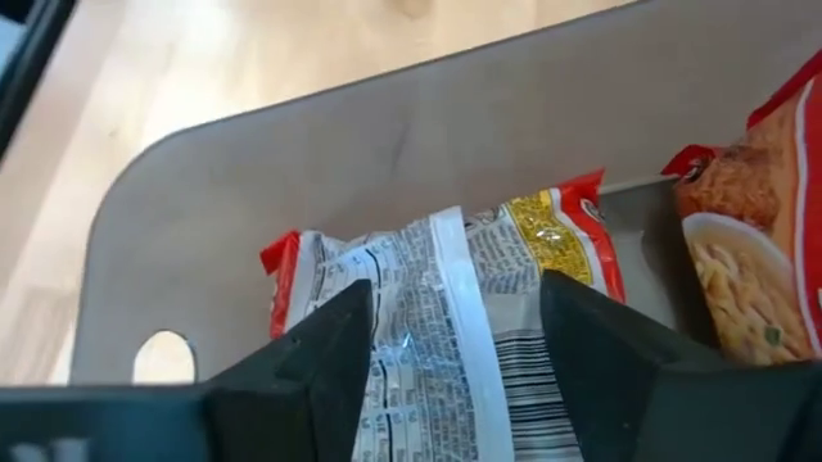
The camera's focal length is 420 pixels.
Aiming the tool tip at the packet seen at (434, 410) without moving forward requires 1 centimeter left and 2 centimeters down.
